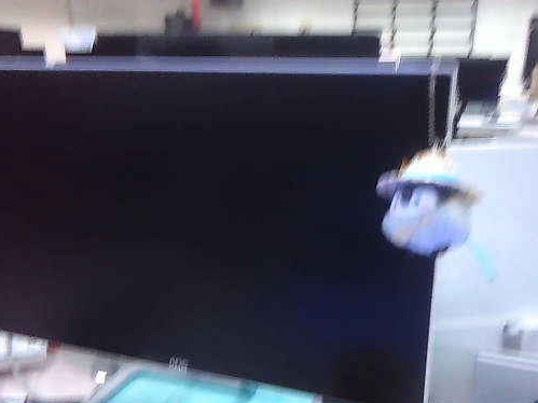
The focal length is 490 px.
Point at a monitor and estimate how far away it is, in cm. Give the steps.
Position in the image: (205, 214)
Edge pixels: (208, 371), (210, 59)
Apparent size = sqrt((210 - 208)^2 + (371 - 59)^2) = 312 px
Actual size: about 30.9 cm
Depth = focal length * actual size / apparent size = 490 * 30.9 / 312 = 48.5 cm
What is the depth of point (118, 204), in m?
0.480
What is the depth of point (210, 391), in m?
0.633
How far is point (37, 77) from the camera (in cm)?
45.9
